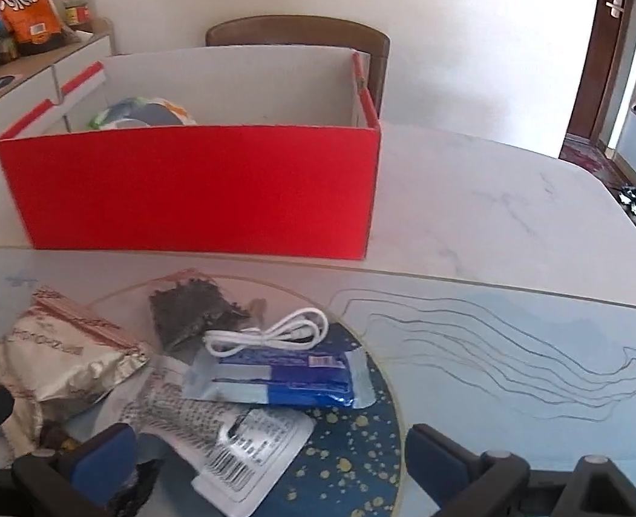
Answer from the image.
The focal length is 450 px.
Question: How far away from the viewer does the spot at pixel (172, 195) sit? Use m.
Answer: 0.301 metres

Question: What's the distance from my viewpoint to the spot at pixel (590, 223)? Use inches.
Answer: 16.6 inches

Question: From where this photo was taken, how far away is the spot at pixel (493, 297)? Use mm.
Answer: 320 millimetres

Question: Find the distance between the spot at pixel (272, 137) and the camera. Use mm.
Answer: 270 millimetres

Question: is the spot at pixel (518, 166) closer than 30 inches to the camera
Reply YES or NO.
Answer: YES

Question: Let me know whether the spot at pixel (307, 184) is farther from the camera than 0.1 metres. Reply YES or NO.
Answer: YES

